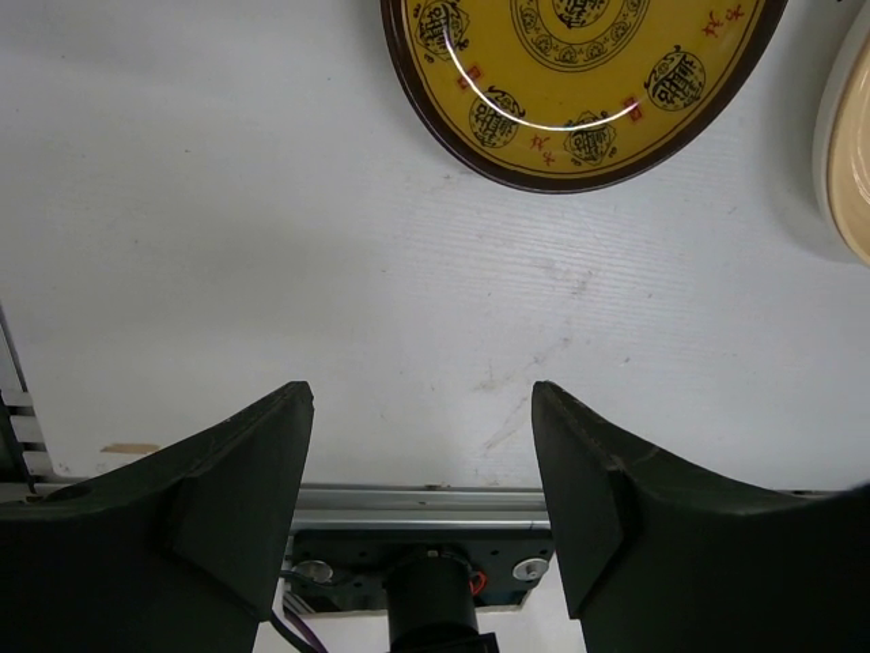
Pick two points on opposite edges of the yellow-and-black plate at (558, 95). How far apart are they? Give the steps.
True size ≈ 13.1 cm
Edge pixels: (408, 95), (733, 95)
Size in pixels = 733 - 408 = 325 px
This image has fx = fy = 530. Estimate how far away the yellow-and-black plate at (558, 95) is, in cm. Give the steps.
Distance = focal length · true size / size in pixels = 530 · 13.1 / 325 = 21.4 cm
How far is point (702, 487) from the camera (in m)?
0.073
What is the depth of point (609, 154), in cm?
22.6
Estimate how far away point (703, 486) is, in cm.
7.4
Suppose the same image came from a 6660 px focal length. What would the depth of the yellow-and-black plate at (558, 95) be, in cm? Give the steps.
Distance = focal length · true size / size in pixels = 6660 · 13.1 / 325 = 268.4 cm
